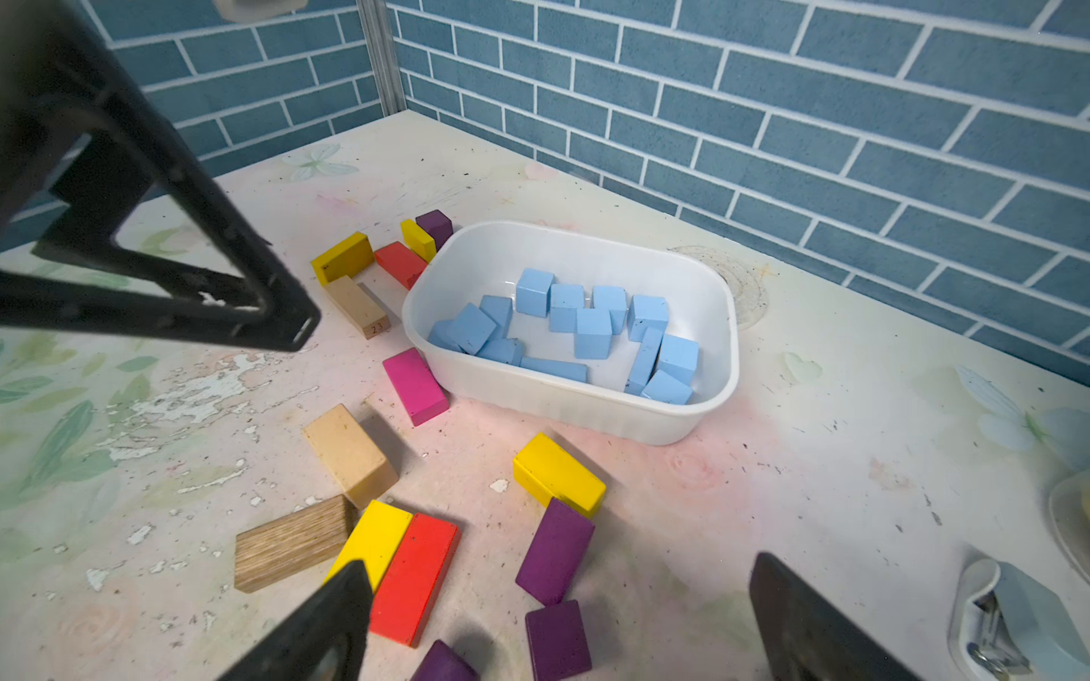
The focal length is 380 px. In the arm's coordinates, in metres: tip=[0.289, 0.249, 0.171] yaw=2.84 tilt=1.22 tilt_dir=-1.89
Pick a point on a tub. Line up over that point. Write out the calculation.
Tub: at (566, 407)
Spot straight below the gripper: (538, 656)
Offset right in the image: about 0.016 m
Offset up in the image: about 0.136 m
Image right, in the arm's axes = (cos(yaw), sin(yaw)) = (cos(2.84), sin(2.84)) = (-0.955, 0.297)
Image up, in the arm's axes = (-sin(yaw), cos(yaw)) = (-0.297, -0.955)
Move = offset right * image right + offset up * image up = 0.016 * (-0.955, 0.297) + 0.136 * (-0.297, -0.955) = (-0.056, -0.125) m
Goal = tip + move = (0.289, 0.249) + (-0.056, -0.125) = (0.233, 0.124) m
Length of the move = sqrt((-0.056)^2 + (-0.125)^2) = 0.137 m
Lined up before the move (within 0.02 m)? 0.137 >= 0.02, so no
